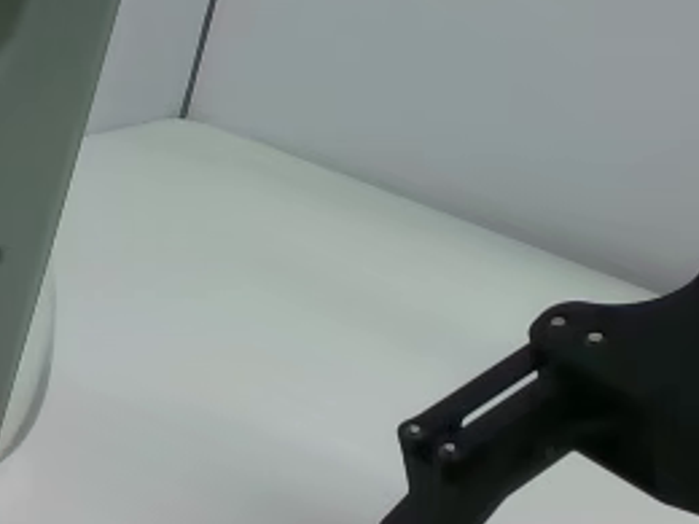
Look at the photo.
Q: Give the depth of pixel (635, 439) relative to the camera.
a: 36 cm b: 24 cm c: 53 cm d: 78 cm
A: a
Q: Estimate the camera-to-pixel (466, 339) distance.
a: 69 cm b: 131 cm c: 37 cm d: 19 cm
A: a
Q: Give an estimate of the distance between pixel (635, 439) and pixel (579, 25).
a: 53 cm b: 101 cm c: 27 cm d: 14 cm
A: a
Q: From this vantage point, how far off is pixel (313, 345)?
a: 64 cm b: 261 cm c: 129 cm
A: a
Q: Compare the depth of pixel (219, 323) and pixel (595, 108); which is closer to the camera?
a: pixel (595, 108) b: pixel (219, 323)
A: b
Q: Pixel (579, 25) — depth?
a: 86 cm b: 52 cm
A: a
